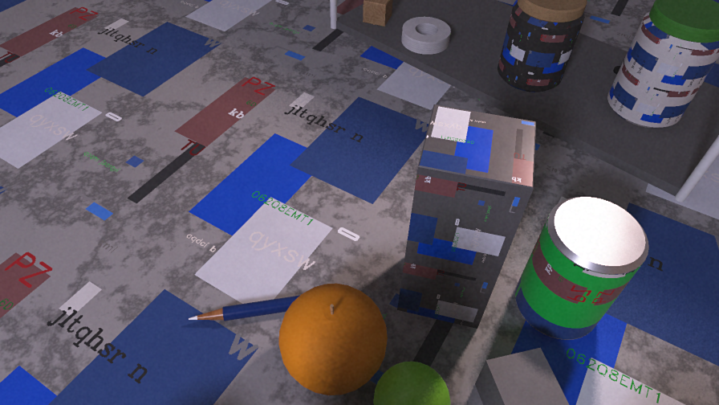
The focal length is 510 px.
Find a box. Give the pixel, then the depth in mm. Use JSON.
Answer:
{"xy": [465, 211], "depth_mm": 347}

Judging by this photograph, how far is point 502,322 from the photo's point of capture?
45.7 centimetres

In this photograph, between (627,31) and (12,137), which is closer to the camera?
(12,137)

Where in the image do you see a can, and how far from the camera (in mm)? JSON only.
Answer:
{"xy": [579, 266], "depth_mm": 372}

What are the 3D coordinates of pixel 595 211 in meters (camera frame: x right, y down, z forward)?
(0.183, 0.007, 0.400)

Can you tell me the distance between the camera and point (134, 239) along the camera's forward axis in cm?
51.1

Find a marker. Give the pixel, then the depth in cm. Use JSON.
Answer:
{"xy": [248, 309], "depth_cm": 44.8}

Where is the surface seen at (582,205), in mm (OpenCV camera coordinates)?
(175, 2, 404)

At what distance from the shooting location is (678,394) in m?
0.417

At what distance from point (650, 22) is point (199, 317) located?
556mm

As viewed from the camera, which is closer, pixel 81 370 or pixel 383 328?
pixel 383 328

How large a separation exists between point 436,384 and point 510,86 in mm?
437

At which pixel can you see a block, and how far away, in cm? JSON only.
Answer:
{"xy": [377, 11], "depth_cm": 74.7}

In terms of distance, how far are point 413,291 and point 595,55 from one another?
493 millimetres

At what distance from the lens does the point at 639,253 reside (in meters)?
0.374

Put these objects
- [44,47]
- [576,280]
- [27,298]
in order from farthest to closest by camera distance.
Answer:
[44,47] → [27,298] → [576,280]

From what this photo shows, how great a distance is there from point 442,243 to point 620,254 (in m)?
0.129

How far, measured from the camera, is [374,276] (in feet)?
1.599

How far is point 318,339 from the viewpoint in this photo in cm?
36.4

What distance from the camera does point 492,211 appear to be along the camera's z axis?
34.0cm

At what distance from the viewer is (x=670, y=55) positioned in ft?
1.793
